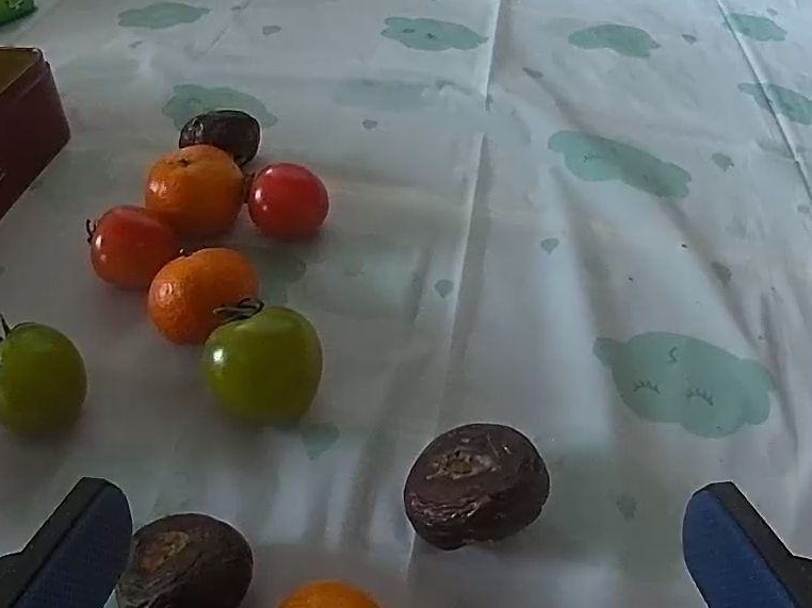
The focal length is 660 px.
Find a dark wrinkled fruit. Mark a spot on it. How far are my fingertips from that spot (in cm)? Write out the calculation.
Where the fingertips would meet: pixel (410, 474), depth ≈ 12.9 cm
Dark wrinkled fruit: pixel (482, 477), depth ≈ 16.8 cm
Forward = object depth - fingertip depth = 16.8 - 12.9 = 3.9 cm
Right of the fingertips ≈ 1.9 cm
Down from the fingertips ≈ 1.2 cm
Straight-line distance = √(forward² + right² + down²) = √(3.9² + 1.9² + 1.2²) = 4.5 cm
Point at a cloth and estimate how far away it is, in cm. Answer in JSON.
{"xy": [695, 223], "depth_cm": 27.8}
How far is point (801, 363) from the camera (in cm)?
22.7
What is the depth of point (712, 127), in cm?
33.2
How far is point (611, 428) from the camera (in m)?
0.208
